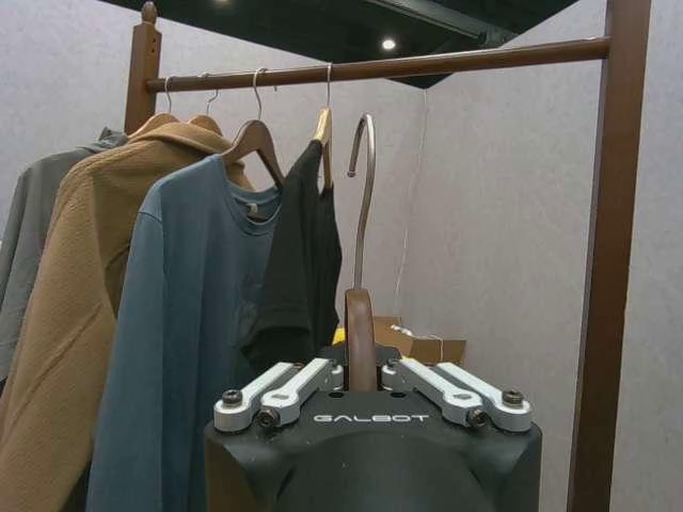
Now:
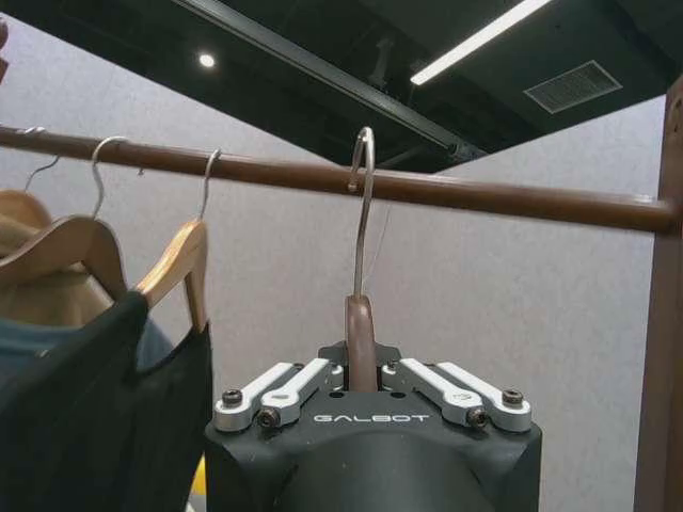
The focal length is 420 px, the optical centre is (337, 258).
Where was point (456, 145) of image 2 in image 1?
[486, 33]
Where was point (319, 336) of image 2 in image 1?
[379, 236]
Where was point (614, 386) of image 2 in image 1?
[641, 218]
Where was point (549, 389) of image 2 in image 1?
[586, 231]
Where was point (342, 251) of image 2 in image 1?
[388, 157]
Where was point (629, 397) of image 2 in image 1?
[654, 224]
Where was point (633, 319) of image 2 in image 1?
[657, 159]
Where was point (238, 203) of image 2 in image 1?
[289, 127]
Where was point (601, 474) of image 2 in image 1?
[632, 287]
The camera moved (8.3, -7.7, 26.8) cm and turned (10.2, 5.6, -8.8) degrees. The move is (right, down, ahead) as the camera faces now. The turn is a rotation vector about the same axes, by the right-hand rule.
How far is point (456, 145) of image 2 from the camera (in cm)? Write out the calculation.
Same point in image 1: (486, 33)
Lens distortion: small
Corrected for the turn = (486, 33) rotated by (-10.2, -5.6, 8.8) degrees = (457, 146)
Parallax in x = 457 - 456 = 1 px, too small to triangulate
Depth by eye ≈ 406.9 cm
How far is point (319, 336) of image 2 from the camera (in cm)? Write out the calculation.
Same point in image 1: (379, 236)
Lens distortion: small
Corrected for the turn = (379, 236) rotated by (-10.2, -5.6, 8.8) degrees = (335, 314)
Parallax in y = 314 - 336 = -22 px
Pixels from centre = 314 - 258 = 56 px
Depth = (focal length * move down - pixels from centre * move ahead) / parallax = (420 * (-7.7) - 56 * 26.8) / (-22) = (-3234 - 1500.8) / (-22) = -4734.8 / (-22) = 215.2 cm
